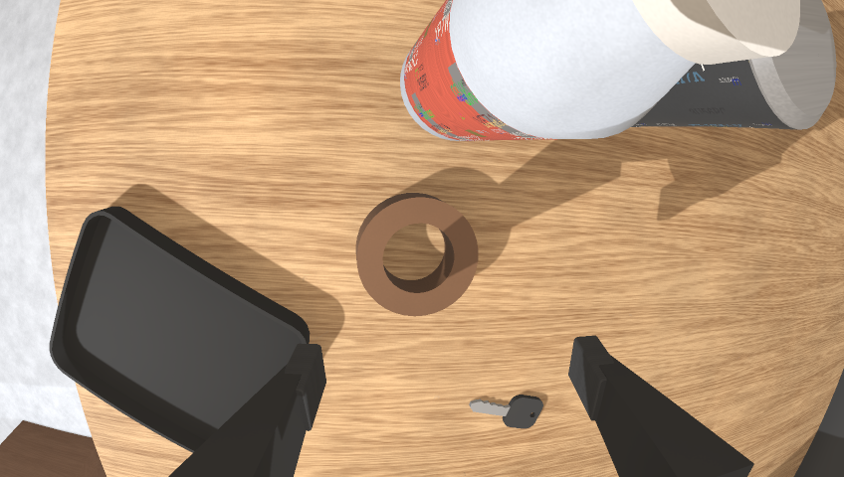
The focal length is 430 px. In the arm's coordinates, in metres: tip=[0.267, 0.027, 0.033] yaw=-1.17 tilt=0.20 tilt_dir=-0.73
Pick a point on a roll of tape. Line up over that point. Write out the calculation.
Roll of tape: at (427, 287)
Spot straight below the gripper: (425, 314)
Error right in the picture ≈ 0.002 m
Error up in the picture ≈ 0.011 m
Picture right, in the arm's axes = (cos(yaw), sin(yaw)) = (cos(-1.17), sin(-1.17)) = (0.390, -0.921)
Picture up, in the arm's axes = (-sin(yaw), cos(yaw)) = (0.921, 0.390)
Move = error right × picture right + error up × picture up = 0.002 × (0.390, -0.921) + 0.011 × (0.921, 0.390) = (0.011, 0.002) m
Goal = tip + move = (0.267, 0.027) + (0.011, 0.002) = (0.278, 0.029) m
Distance to move = √(0.011² + 0.002²) = 0.011 m
Lined up before the move (within 0.02 m)? 0.011 < 0.02, so yes
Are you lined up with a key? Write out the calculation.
Key: at (513, 410)
Spot straight below the gripper: (425, 314)
Error right in the picture ≈ 0.055 m
Error up in the picture ≈ -0.075 m
Picture right, in the arm's axes = (cos(yaw), sin(yaw)) = (cos(-1.17), sin(-1.17)) = (0.390, -0.921)
Picture up, in the arm's axes = (-sin(yaw), cos(yaw)) = (0.921, 0.390)
Move = error right × picture right + error up × picture up = 0.055 × (0.390, -0.921) + (-0.075) × (0.921, 0.390) = (-0.048, -0.080) m
Goal = tip + move = (0.267, 0.027) + (-0.048, -0.080) = (0.219, -0.053) m
Distance to move = √((-0.048)² + (-0.080)²) = 0.093 m
Lined up (within 0.02 m)? 0.093 ≥ 0.02, so no
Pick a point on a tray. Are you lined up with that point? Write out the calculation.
Tray: at (165, 330)
Spot straight below the gripper: (425, 314)
Error right in the picture ≈ -0.133 m
Error up in the picture ≈ -0.008 m
Picture right, in the arm's axes = (cos(yaw), sin(yaw)) = (cos(-1.17), sin(-1.17)) = (0.390, -0.921)
Picture up, in the arm's axes = (-sin(yaw), cos(yaw)) = (0.921, 0.390)
Move = error right × picture right + error up × picture up = -0.133 × (0.390, -0.921) + (-0.008) × (0.921, 0.390) = (-0.059, 0.119) m
Goal = tip + move = (0.267, 0.027) + (-0.059, 0.119) = (0.208, 0.146) m
Distance to move = √((-0.059)² + 0.119²) = 0.133 m
Lined up (within 0.02 m)? 0.133 ≥ 0.02, so no
